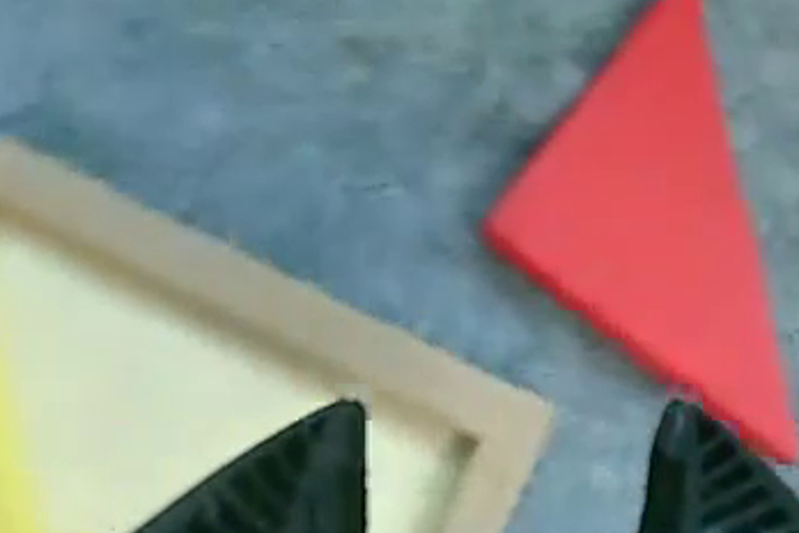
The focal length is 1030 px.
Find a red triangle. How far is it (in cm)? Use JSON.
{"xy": [625, 214], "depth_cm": 18.6}
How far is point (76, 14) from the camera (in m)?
0.196
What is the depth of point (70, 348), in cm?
17.8
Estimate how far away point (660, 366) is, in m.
0.181
